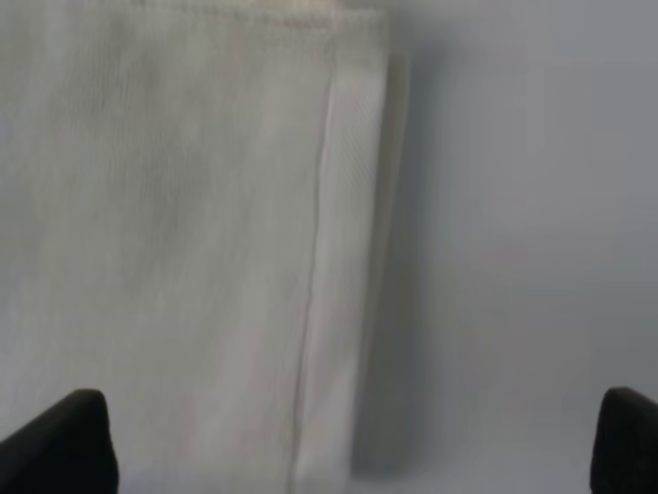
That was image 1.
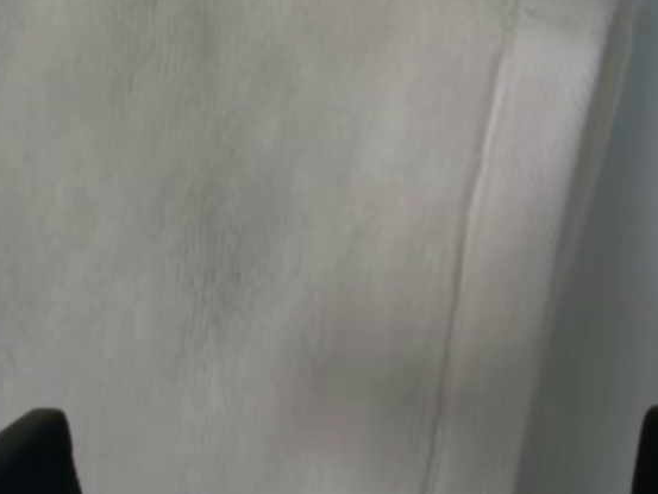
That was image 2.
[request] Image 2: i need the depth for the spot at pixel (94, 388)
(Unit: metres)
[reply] 0.170
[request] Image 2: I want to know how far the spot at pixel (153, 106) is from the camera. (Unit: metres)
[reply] 0.152
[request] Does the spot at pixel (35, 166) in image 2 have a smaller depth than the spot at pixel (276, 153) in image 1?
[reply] Yes
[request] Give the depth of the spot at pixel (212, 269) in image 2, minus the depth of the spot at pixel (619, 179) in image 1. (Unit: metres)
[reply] -0.060
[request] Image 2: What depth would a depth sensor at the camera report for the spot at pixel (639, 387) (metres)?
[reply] 0.163
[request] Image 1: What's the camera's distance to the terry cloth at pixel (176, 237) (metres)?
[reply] 0.213
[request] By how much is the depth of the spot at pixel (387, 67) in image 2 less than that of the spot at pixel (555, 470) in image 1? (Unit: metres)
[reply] 0.081
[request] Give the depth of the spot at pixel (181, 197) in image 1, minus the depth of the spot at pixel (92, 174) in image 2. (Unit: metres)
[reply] 0.056
